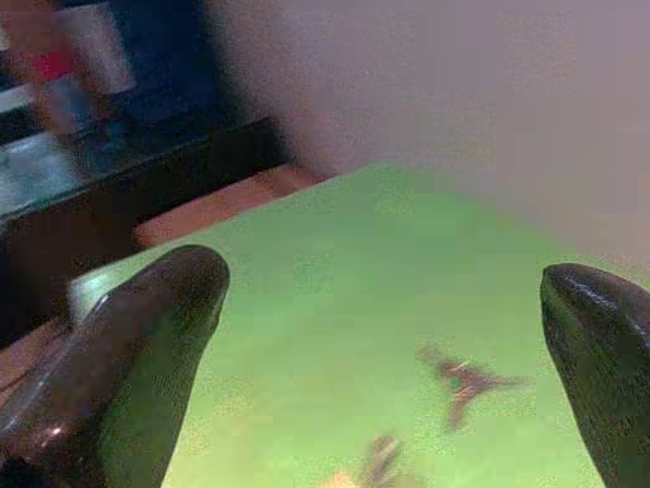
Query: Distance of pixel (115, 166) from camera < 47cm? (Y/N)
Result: N
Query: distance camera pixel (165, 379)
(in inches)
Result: 3
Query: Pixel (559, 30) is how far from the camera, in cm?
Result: 41
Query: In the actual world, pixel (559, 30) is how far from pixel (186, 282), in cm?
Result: 42
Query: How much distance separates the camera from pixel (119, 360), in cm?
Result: 7
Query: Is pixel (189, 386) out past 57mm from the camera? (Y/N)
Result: Y
